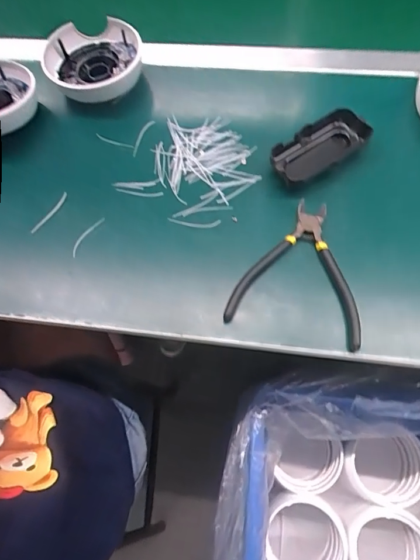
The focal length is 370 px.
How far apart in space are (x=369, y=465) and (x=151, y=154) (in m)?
0.568

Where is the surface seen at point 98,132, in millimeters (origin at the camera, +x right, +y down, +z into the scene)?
(-132, -174, 441)

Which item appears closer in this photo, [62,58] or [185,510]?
[62,58]

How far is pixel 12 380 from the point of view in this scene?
439 mm

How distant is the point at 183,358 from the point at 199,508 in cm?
36.2

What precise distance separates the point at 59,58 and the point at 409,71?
42.7 cm

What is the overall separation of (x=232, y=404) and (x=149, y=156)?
2.488ft

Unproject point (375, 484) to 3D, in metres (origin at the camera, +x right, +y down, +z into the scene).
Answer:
(0.266, 0.329, 0.600)

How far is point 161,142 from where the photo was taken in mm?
425

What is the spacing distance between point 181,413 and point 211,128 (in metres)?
0.787

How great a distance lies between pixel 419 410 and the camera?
471mm

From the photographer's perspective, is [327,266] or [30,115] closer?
[327,266]

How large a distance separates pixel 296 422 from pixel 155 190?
34.5 centimetres

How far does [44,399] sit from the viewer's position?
15.30 inches

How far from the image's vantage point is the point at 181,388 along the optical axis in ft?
3.320

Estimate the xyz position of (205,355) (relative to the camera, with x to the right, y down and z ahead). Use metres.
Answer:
(-0.012, 0.206, 1.017)

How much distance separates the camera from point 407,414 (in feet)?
1.562

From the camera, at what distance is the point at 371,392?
47.0 cm

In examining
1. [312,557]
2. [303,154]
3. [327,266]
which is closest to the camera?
[327,266]

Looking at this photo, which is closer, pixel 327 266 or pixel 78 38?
pixel 327 266

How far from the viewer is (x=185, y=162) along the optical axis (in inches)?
16.32

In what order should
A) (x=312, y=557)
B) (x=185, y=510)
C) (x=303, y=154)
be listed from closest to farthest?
1. (x=303, y=154)
2. (x=312, y=557)
3. (x=185, y=510)

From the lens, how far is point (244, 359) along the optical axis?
39.14 inches
